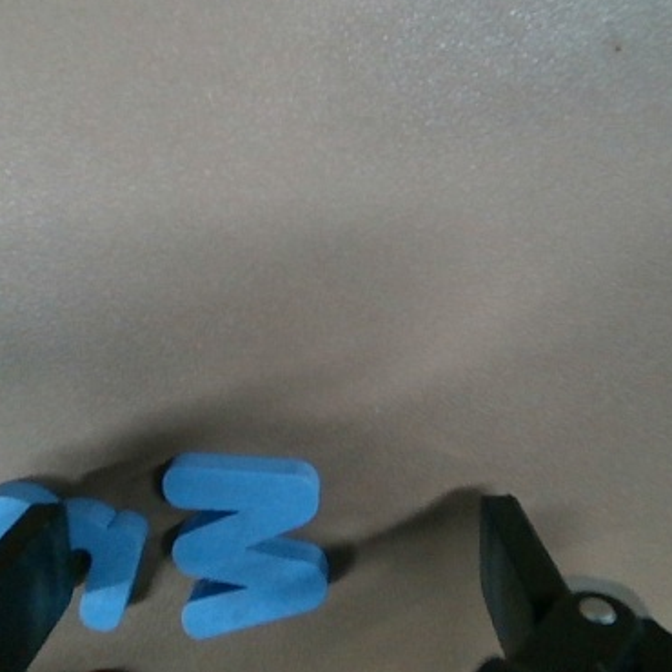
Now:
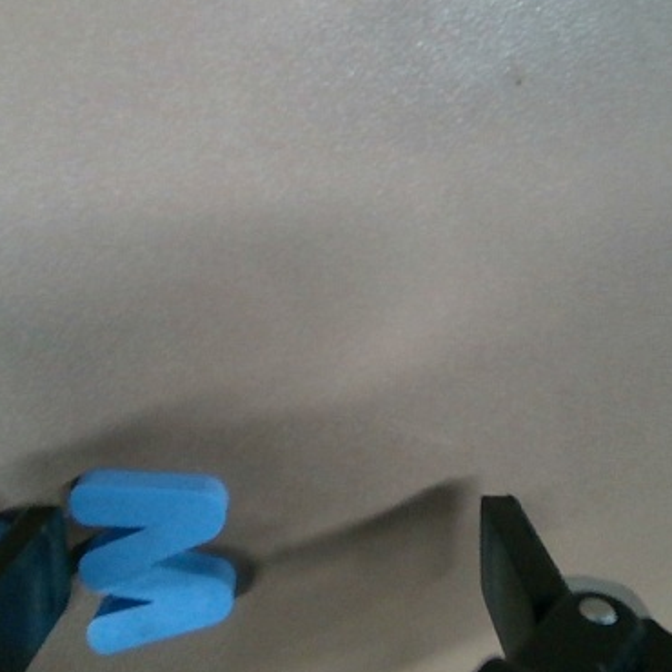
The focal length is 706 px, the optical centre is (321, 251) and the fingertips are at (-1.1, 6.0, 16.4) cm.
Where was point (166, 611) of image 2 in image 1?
[260, 596]
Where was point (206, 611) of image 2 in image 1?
[299, 597]
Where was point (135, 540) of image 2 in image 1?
[228, 523]
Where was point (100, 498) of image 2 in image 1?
[194, 481]
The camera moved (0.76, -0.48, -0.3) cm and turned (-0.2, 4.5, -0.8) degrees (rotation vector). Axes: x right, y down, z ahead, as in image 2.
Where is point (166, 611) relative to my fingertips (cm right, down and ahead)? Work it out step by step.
In image 1: (260, 596)
Lens distortion: small
Corrected for the turn = (260, 596) rotated by (0.2, -4.5, 0.8) degrees = (199, 595)
Parallax in x = 199 - 166 = 33 px
Pixels from centre = 199 - 321 = -122 px
Depth = (focal length * move right - pixels from centre * move ahead) / parallax = (706 * 0.76 - (-122) * (-0.3)) / 33 = (536.56 - 36.6) / 33 = 499.96 / 33 = 15.2 cm
Right of the camera = (x - centre x) * depth / focal length = (166 - 321) * 15.2 / 706 = -3.3 cm
Down from the camera = (y - centre y) * depth / focal length = (611 - 251) * 15.2 / 706 = 7.8 cm
Offset = (right, down, depth) - fingertips = (-3.3, 7.8, 15.2) - (-1.1, 6.0, 16.4) = (-2.2, 1.8, -1.2) cm
Between the fingers? maybe
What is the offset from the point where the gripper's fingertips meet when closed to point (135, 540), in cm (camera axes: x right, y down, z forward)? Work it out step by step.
In image 1: (228, 523)
Lens distortion: small
Corrected for the turn = (228, 523) rotated by (0.2, -4.5, 0.8) degrees = (167, 522)
Parallax in x = 167 - 135 = 32 px
Pixels from centre = 167 - 321 = -154 px
Depth = (focal length * move right - pixels from centre * move ahead) / parallax = (706 * 0.76 - (-154) * (-0.3)) / 32 = (536.56 - 46.2) / 32 = 490.36 / 32 = 15.3 cm
Right of the camera = (x - centre x) * depth / focal length = (135 - 321) * 15.3 / 706 = -4.0 cm
Down from the camera = (y - centre y) * depth / focal length = (540 - 251) * 15.3 / 706 = 6.3 cm
Offset = (right, down, depth) - fingertips = (-4.0, 6.3, 15.3) - (-1.1, 6.0, 16.4) = (-2.9, 0.3, -1.1) cm
Between the fingers? maybe
